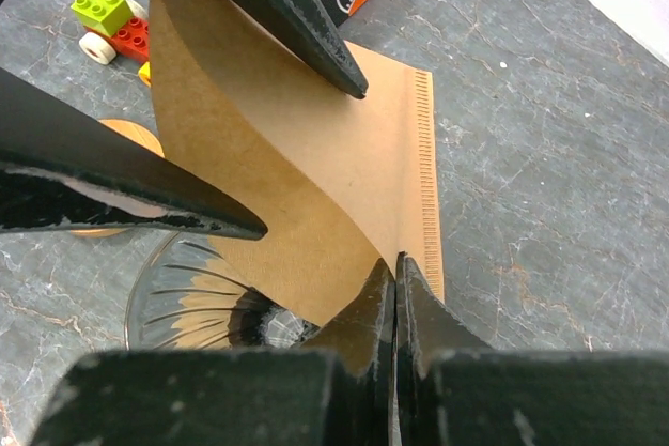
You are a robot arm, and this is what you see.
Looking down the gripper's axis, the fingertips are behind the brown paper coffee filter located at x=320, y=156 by 1.4 cm.
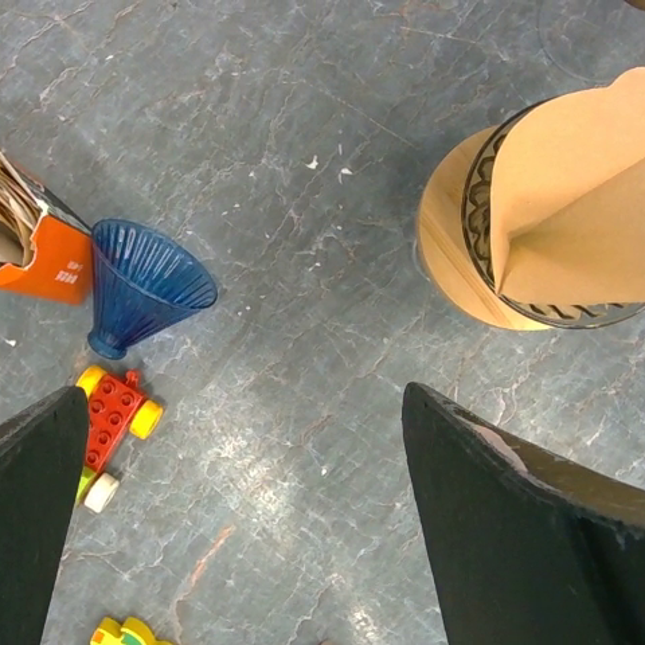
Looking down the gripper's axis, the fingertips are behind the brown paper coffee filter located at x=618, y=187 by 15.1 cm.
